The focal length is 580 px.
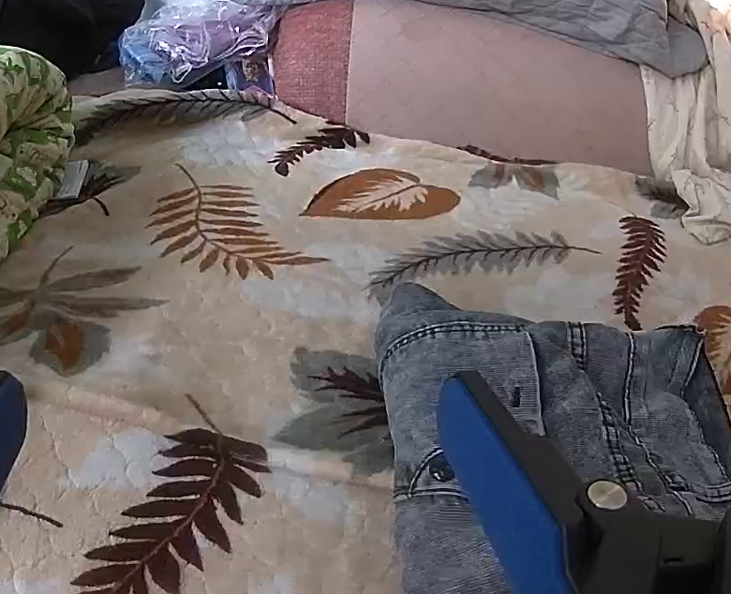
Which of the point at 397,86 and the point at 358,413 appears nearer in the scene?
the point at 358,413

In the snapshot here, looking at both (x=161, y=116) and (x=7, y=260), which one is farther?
(x=161, y=116)

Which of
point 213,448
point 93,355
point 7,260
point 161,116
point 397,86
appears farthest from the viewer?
point 397,86

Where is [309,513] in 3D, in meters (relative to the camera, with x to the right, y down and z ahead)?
(-0.025, 0.118, 0.298)

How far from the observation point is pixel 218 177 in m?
0.567

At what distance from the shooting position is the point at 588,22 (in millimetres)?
639

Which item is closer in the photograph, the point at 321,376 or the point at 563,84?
the point at 321,376

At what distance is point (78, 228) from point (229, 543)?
12.64 inches

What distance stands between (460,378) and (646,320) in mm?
446

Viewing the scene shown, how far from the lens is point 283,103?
2.192ft

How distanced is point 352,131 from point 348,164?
0.074 metres

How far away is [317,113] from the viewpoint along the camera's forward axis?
0.696 m

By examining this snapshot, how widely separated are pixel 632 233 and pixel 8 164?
0.644 metres

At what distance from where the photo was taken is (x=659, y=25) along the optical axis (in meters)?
0.622

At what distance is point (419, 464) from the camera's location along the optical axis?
0.893 ft

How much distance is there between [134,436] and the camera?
0.998ft

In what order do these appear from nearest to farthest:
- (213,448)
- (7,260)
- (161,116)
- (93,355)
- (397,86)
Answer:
(213,448)
(93,355)
(7,260)
(161,116)
(397,86)

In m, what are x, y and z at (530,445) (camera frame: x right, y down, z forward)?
(0.030, 0.026, 0.097)

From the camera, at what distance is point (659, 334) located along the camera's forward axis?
1.189ft

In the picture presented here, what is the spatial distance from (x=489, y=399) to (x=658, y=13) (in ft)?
2.380

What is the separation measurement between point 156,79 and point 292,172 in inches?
9.17

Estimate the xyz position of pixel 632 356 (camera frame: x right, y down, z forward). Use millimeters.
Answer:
(174, 42, 343)

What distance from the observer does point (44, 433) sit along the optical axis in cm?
28.9
